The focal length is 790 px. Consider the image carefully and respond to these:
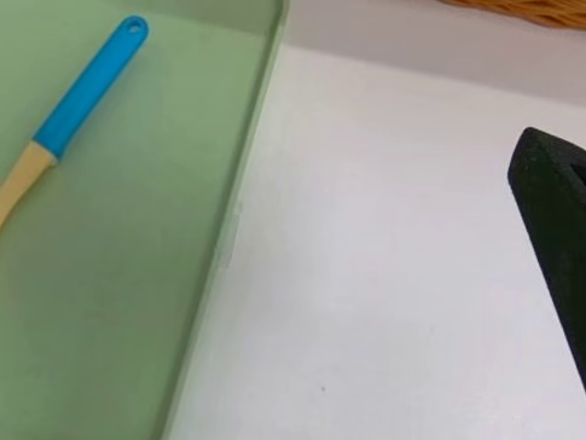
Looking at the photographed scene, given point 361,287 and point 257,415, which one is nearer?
point 257,415

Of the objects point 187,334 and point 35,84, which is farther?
point 35,84

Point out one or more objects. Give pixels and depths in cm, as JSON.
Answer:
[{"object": "tray", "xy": [160, 426], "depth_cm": 32.2}]

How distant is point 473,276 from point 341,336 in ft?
0.21

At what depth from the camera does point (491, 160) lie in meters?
0.38

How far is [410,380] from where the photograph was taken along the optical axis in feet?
1.12

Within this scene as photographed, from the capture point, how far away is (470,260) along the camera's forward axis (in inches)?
14.15

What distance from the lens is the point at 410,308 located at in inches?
13.79

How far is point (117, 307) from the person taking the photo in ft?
1.10

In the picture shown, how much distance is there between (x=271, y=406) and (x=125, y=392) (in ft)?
0.20

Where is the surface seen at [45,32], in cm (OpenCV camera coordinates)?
(-12.4, -9.4, 37.4)

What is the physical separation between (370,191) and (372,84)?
54mm

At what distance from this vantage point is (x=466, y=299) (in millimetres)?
354

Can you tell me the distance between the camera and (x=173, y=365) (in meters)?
0.33

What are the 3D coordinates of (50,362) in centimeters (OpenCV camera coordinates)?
(-10.4, 6.1, 32.6)

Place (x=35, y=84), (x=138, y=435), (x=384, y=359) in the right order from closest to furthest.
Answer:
(x=138, y=435) → (x=384, y=359) → (x=35, y=84)

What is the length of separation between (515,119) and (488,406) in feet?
0.43

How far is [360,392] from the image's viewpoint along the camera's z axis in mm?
337
